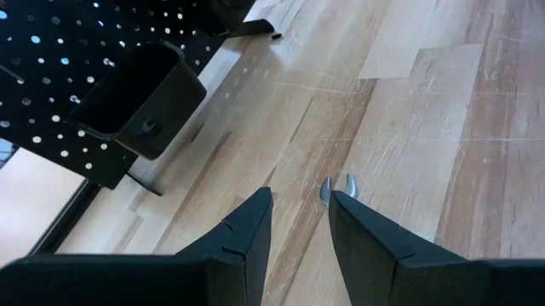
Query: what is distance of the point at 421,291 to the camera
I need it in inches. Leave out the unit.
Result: 2.0
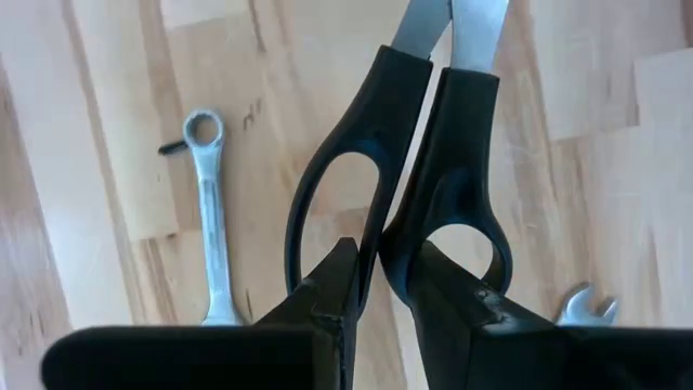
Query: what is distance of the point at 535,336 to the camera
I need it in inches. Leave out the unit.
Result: 1.7
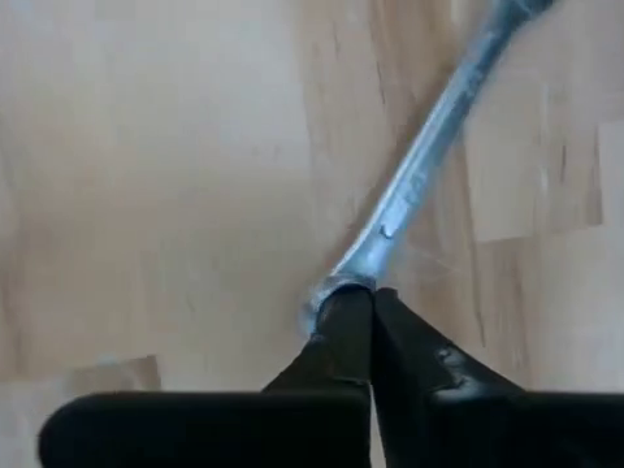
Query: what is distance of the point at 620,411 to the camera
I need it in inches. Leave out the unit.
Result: 1.3
